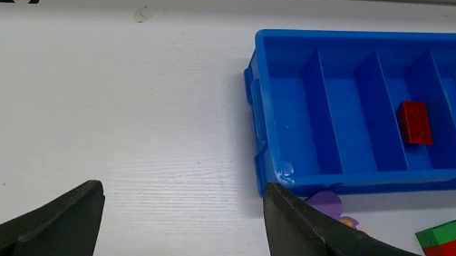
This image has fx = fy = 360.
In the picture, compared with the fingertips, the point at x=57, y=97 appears higher.
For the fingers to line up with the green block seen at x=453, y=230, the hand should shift 32.3cm to the right.
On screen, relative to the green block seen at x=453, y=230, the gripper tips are higher.
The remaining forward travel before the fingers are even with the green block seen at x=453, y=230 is 11.8cm.
